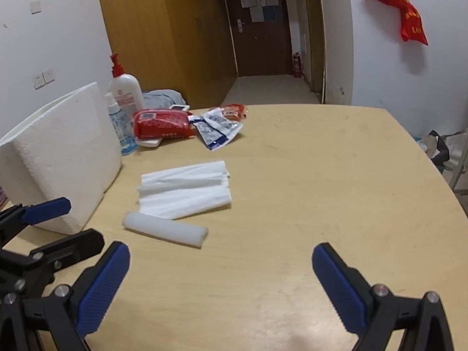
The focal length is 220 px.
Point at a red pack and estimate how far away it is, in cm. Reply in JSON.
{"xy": [163, 123], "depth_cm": 38.6}
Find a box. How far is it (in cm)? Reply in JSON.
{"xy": [55, 166], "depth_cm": 21.5}
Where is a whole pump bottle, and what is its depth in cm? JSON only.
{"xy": [125, 94], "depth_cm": 41.0}
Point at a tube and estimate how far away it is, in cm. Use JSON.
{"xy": [165, 233], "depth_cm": 22.8}
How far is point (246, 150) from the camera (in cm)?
34.4
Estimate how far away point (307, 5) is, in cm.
191.6
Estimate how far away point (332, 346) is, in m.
0.115
